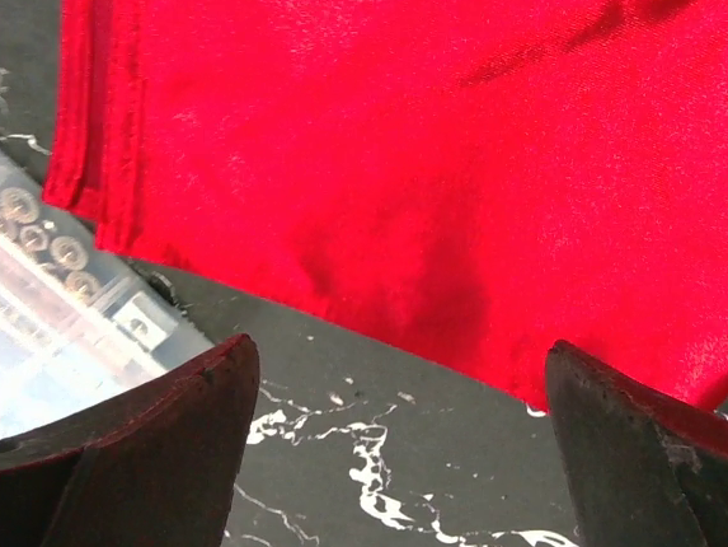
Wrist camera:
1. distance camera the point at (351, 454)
0.233 m
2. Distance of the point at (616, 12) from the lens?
0.137 m
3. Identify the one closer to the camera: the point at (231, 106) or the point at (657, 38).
The point at (657, 38)
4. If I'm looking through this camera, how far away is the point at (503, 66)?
0.149 m
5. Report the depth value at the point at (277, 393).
0.223 m
